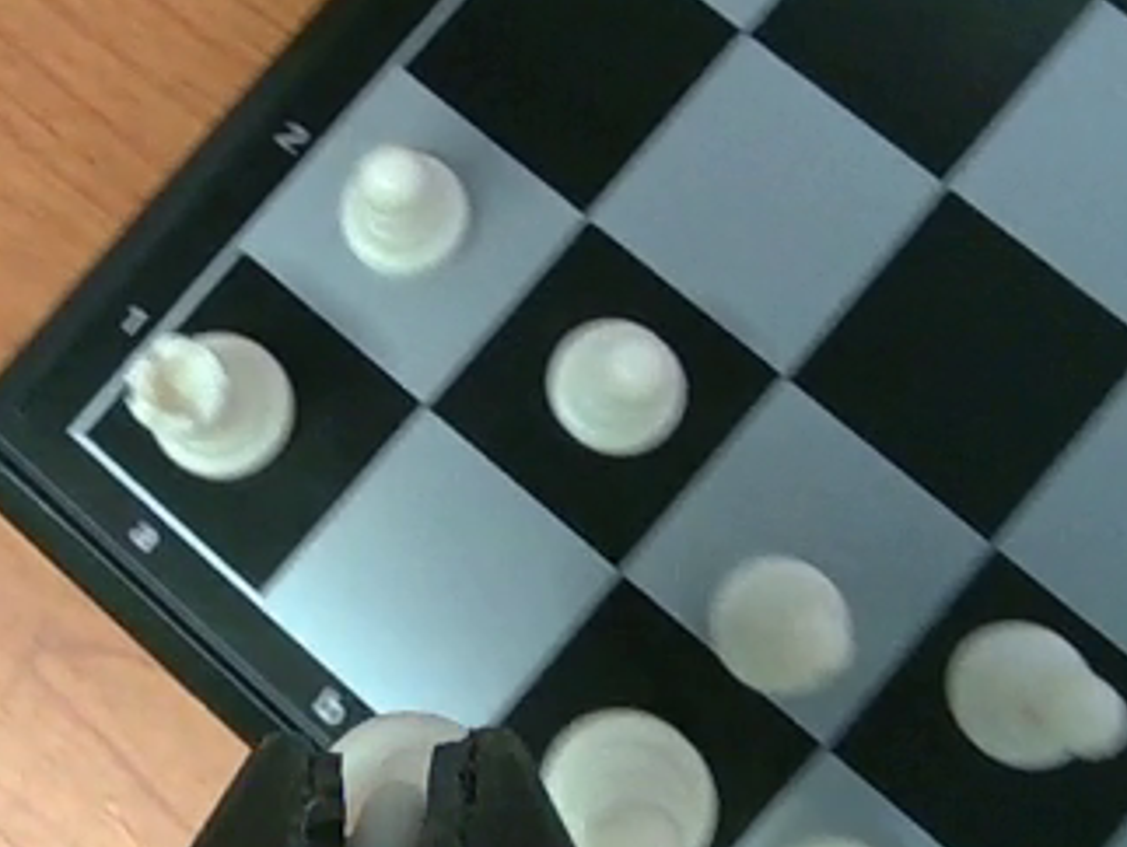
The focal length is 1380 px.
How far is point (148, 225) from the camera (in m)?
0.180
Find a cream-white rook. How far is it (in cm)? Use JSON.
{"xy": [215, 400], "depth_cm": 15.0}
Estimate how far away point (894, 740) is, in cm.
16.2
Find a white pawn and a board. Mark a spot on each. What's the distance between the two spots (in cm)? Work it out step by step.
White pawn: pixel (1030, 701), depth ~ 15.6 cm
Board: pixel (953, 8), depth ~ 17.4 cm
Difference in the image plane ~ 8.4 cm
Depth difference = 17.4 - 15.6 = 1.8 cm
Total distance = sqrt(difference in the image plane**2 + depth difference**2) = sqrt(8.4**2 + 1.8**2) = 8.6 cm
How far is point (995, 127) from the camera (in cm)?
17.1
